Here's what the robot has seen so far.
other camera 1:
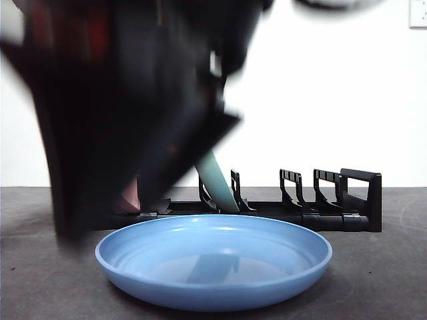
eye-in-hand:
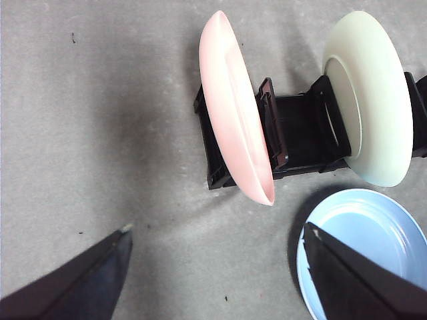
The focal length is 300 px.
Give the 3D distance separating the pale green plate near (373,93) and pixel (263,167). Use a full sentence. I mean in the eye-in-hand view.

Between the pale green plate near (373,93) and pixel (263,167), the distance is 12.5 cm.

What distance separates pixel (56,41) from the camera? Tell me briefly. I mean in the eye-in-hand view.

In camera coordinates, pixel (56,41) has a depth of 39.3 cm.

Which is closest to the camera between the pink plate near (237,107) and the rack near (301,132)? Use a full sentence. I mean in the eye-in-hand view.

Measured from the camera, the closer of the pink plate near (237,107) and the rack near (301,132) is the pink plate.

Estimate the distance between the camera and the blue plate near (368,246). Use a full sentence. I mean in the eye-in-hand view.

In camera coordinates, the blue plate near (368,246) has a depth of 41.1 cm.

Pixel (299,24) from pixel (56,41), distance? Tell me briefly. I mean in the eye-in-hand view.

Going straight from pixel (299,24) to pixel (56,41) covers 36.3 cm.

